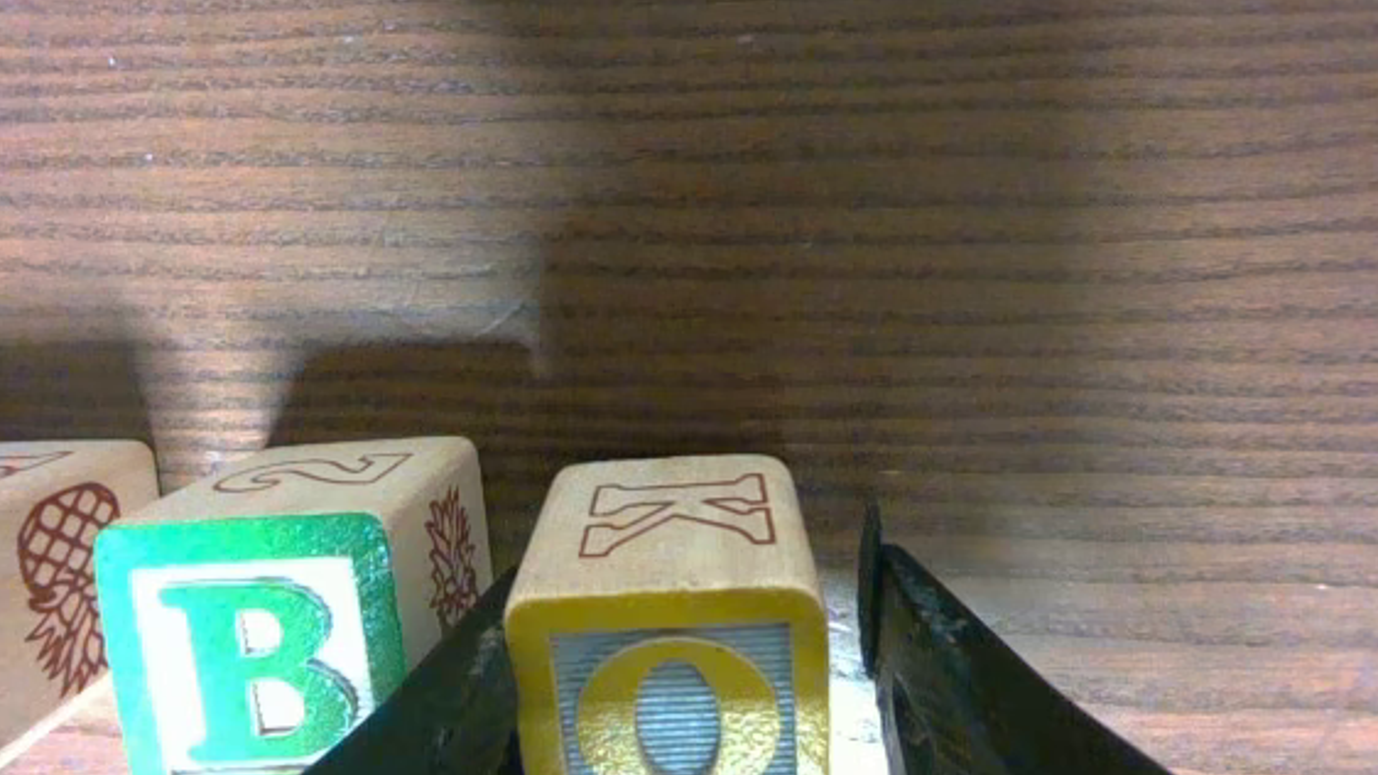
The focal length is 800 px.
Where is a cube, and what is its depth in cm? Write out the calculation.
Pixel: (665, 611)
Edges: (506, 621), (824, 618)
Apparent size = √((824 - 506)² + (621 - 618)²) = 318 px
True size ≈ 2.9 cm
Distance from the camera = focal length × true size / apparent size = 800 × 2.9 / 318 = 7.3 cm
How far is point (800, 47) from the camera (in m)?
0.10
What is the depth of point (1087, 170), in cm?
9.9
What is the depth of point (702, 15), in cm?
9.8
